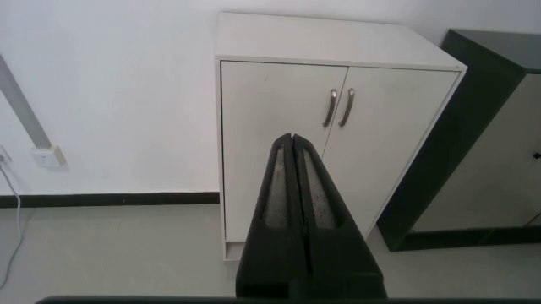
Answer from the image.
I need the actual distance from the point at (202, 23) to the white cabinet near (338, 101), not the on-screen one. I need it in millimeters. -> Approximately 365 mm.
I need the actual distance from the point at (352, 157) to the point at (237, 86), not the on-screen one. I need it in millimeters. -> Approximately 307 mm.
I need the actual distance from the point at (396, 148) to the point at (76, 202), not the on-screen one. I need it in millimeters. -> Approximately 1026 mm.
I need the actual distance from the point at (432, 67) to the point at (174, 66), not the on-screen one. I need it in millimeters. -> Approximately 565 mm.
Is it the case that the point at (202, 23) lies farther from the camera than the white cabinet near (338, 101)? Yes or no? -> yes
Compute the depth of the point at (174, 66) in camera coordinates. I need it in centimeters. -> Maybe 68.7 cm.
